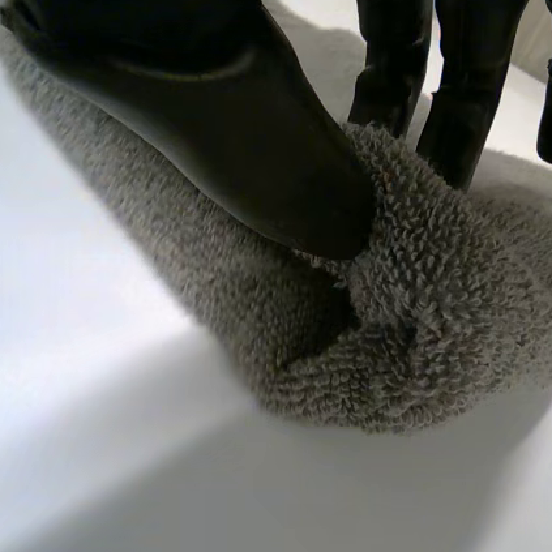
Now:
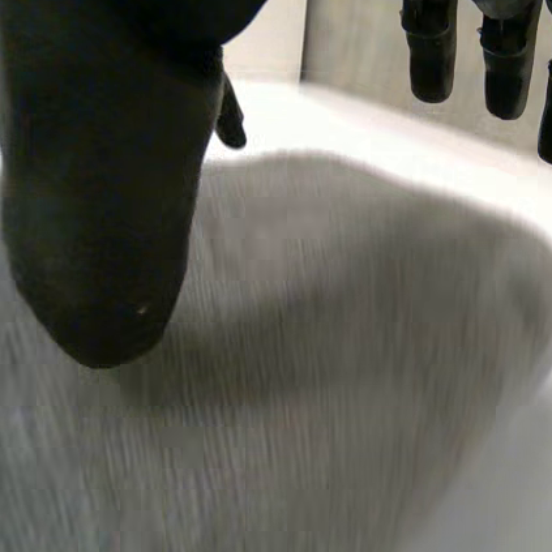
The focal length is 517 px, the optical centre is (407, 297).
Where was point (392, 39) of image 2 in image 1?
out of view
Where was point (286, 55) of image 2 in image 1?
out of view
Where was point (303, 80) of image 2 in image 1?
out of view
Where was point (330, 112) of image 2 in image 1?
out of view
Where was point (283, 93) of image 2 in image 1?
out of view
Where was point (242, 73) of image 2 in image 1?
out of view
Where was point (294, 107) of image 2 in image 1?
out of view
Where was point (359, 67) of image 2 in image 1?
out of view
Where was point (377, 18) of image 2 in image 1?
out of view
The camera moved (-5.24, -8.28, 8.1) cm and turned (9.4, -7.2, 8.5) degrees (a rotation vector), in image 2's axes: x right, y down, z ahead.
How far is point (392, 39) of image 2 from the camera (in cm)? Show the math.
In image 1: out of view, so can't triangulate
Estimated depth ≈ 78.7 cm
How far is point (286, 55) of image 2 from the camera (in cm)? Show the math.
In image 1: out of view, so can't triangulate
Estimated depth ≈ 86.1 cm
